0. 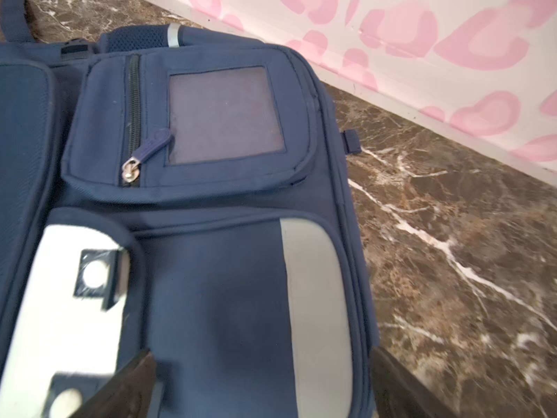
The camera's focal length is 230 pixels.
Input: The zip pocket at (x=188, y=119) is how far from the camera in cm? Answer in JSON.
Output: {"value_cm": 17.1}
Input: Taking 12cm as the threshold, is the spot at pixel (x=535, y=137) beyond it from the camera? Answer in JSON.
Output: {"value": true}
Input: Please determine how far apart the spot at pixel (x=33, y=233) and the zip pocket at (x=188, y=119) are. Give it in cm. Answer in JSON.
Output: {"value_cm": 11.9}
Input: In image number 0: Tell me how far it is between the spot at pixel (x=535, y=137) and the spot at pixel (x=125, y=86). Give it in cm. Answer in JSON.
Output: {"value_cm": 43.0}
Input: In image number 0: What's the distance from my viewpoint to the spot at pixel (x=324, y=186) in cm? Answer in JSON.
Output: {"value_cm": 17.6}
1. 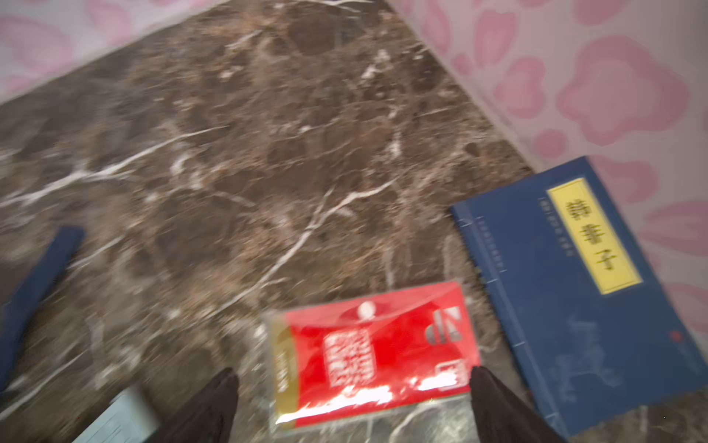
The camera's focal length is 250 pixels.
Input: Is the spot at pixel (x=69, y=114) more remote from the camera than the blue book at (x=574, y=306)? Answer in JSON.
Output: {"value": true}
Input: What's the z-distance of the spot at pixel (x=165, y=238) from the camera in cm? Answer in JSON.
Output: {"value_cm": 22.8}
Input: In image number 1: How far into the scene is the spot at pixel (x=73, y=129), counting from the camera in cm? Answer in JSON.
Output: {"value_cm": 25.7}
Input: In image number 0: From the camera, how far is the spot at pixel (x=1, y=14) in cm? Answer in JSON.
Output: {"value_cm": 25.4}
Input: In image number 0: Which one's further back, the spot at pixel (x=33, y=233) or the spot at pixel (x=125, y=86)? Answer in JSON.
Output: {"value": "spot at pixel (x=125, y=86)"}
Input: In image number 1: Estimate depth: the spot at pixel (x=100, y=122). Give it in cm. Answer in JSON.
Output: {"value_cm": 25.9}
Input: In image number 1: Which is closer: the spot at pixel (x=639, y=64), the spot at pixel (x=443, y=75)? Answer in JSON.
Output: {"value": "spot at pixel (x=639, y=64)"}
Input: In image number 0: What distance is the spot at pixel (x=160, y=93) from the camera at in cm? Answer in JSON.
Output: {"value_cm": 17.6}
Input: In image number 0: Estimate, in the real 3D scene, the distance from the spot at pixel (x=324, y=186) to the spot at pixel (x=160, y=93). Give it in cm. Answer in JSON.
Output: {"value_cm": 14.3}
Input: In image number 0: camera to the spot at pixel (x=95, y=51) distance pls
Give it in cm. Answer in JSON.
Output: {"value_cm": 20.1}
